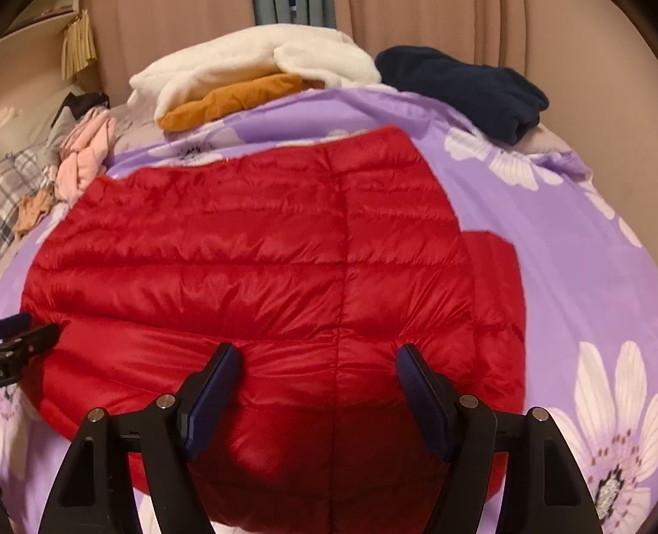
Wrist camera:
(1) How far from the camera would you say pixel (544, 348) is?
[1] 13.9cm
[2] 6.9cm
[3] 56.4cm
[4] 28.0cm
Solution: [1]
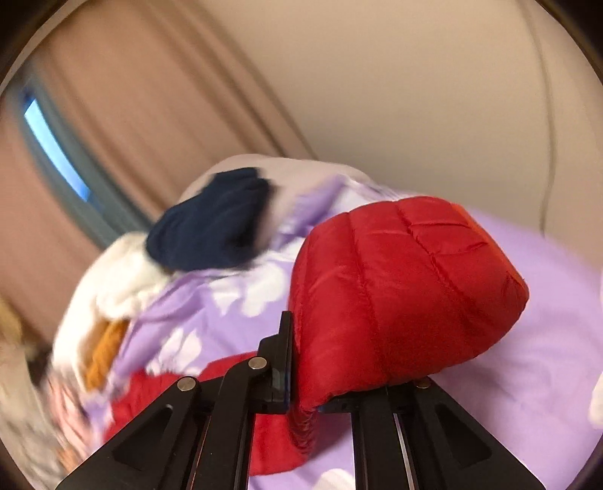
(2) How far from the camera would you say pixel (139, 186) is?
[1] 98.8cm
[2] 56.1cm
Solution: [1]
